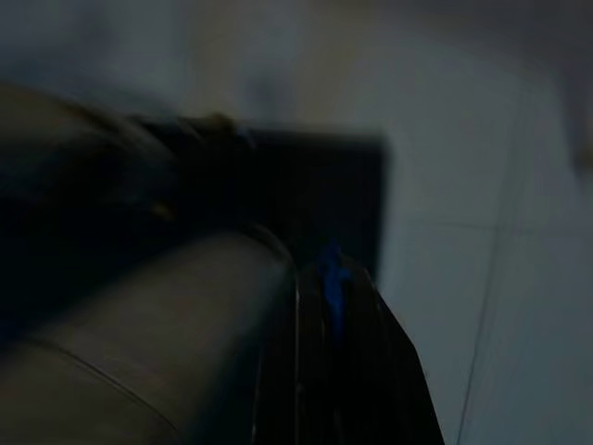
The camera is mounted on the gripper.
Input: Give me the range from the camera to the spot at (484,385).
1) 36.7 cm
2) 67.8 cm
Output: 2
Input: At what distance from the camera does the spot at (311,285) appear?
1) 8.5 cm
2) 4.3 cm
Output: 1
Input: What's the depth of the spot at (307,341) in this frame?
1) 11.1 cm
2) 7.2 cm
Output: 2
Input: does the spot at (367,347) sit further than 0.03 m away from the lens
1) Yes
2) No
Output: 1
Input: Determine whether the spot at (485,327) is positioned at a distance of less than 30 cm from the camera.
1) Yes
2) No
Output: 2
